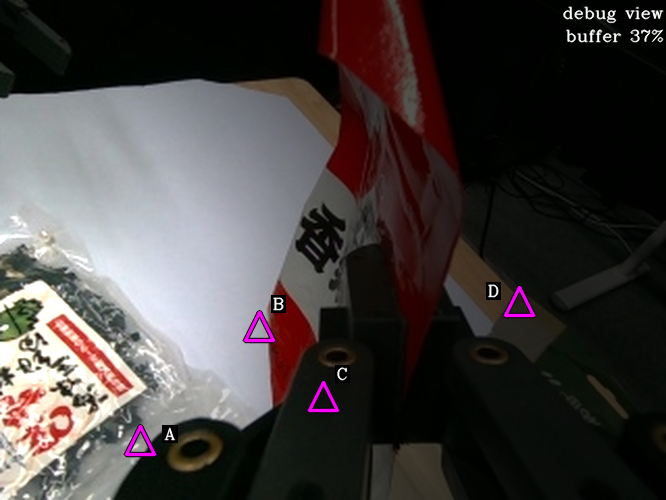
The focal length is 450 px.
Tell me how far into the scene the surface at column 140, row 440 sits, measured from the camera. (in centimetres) I'd say 30.6 cm.
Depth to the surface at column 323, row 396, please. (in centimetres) Its depth is about 6.2 cm.
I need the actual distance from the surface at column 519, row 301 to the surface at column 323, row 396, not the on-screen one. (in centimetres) It comes to 20.8 cm.
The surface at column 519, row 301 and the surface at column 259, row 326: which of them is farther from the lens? The surface at column 259, row 326, it's more distant.
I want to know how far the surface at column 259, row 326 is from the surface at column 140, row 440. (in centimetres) Somewhere around 12.5 cm.
